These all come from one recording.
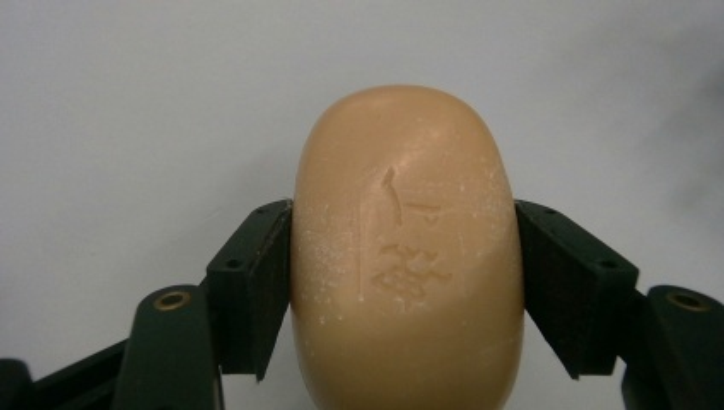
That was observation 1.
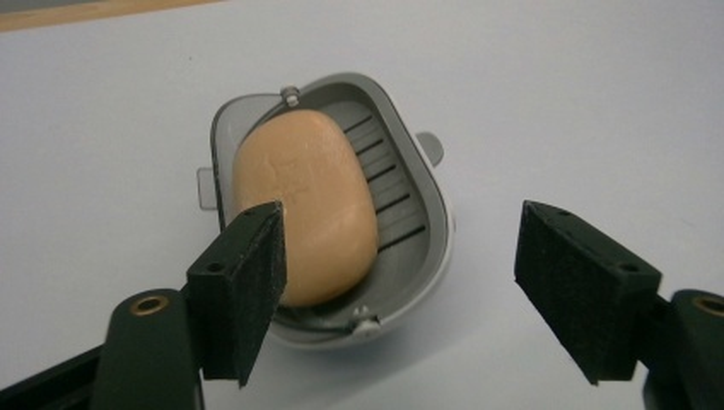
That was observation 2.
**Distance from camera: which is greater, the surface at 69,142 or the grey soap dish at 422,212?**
The surface at 69,142.

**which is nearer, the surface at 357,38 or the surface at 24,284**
The surface at 24,284.

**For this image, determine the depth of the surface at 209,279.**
2.6 inches.

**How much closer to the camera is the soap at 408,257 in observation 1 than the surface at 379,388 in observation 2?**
3.2 inches.

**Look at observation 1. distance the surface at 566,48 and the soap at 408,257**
8.9 inches.

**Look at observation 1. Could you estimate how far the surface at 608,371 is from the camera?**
2.7 inches.

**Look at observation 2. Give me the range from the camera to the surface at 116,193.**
8.0 inches.

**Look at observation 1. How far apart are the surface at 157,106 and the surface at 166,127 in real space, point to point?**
0.6 inches.

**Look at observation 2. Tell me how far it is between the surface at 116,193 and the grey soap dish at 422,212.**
6.6 inches.

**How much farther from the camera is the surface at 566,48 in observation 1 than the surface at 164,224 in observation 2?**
1.5 inches.

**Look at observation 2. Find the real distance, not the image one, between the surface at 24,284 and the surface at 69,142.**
3.7 inches.

